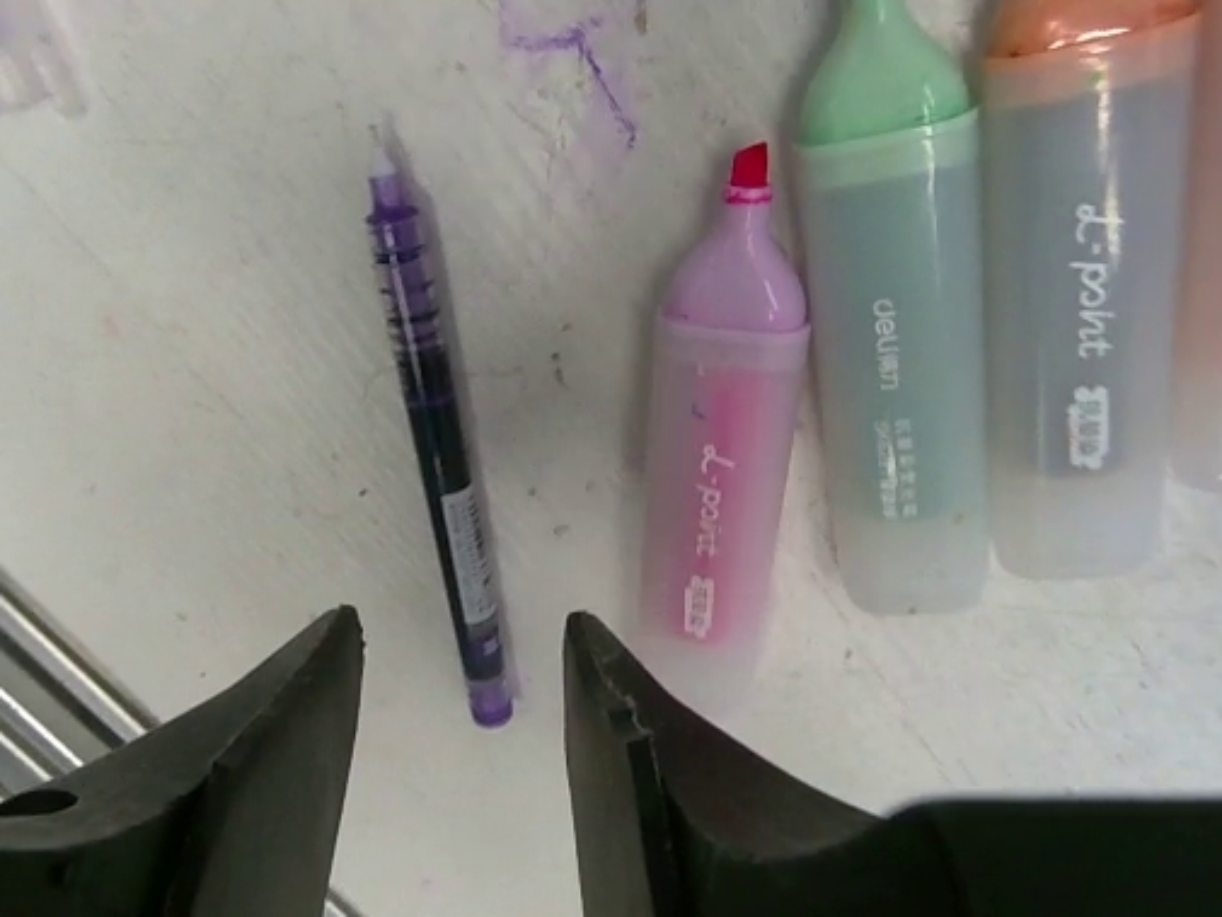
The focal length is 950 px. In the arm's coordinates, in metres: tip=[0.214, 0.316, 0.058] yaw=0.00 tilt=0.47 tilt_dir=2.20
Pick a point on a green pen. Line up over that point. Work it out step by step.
Green pen: pixel (889, 122)
Where the gripper would land: (532, 509)
Error right in the picture ≈ 0.051 m
Error up in the picture ≈ 0.074 m
Picture right, in the arm's axes = (cos(yaw), sin(yaw)) = (cos(0.00), sin(0.00)) = (1.000, 0.000)
Picture up, in the arm's axes = (-sin(yaw), cos(yaw)) = (0.000, 1.000)
Move = error right × picture right + error up × picture up = 0.051 × (1.000, 0.000) + 0.074 × (0.000, 1.000) = (0.051, 0.074) m
New position = tip + move = (0.214, 0.316) + (0.051, 0.074) = (0.265, 0.390) m
Distance to move = √(0.051² + 0.074²) = 0.090 m
Lined up before moving (within 0.02 m)? 0.090 ≥ 0.02, so no
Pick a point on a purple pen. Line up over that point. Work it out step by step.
Purple pen: pixel (410, 298)
Where the gripper would land: (532, 509)
Error right in the picture ≈ -0.020 m
Error up in the picture ≈ 0.043 m
Picture right, in the arm's axes = (cos(yaw), sin(yaw)) = (cos(0.00), sin(0.00)) = (1.000, 0.000)
Picture up, in the arm's axes = (-sin(yaw), cos(yaw)) = (0.000, 1.000)
Move = error right × picture right + error up × picture up = -0.020 × (1.000, 0.000) + 0.043 × (0.000, 1.000) = (-0.020, 0.043) m
New position = tip + move = (0.214, 0.316) + (-0.020, 0.043) = (0.194, 0.359) m
Distance to move = √((-0.020)² + 0.043²) = 0.047 m
Lined up before moving (within 0.02 m)? 0.047 ≥ 0.02, so no
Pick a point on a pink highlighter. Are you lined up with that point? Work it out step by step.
Pink highlighter: pixel (731, 339)
Where the gripper would land: (532, 509)
Error right in the picture ≈ 0.034 m
Error up in the picture ≈ 0.043 m
Picture right, in the arm's axes = (cos(yaw), sin(yaw)) = (cos(0.00), sin(0.00)) = (1.000, 0.000)
Picture up, in the arm's axes = (-sin(yaw), cos(yaw)) = (0.000, 1.000)
Move = error right × picture right + error up × picture up = 0.034 × (1.000, 0.000) + 0.043 × (0.000, 1.000) = (0.034, 0.043) m
New position = tip + move = (0.214, 0.316) + (0.034, 0.043) = (0.248, 0.359) m
Distance to move = √(0.034² + 0.043²) = 0.055 m
Lined up (within 0.02 m)? 0.055 ≥ 0.02, so no
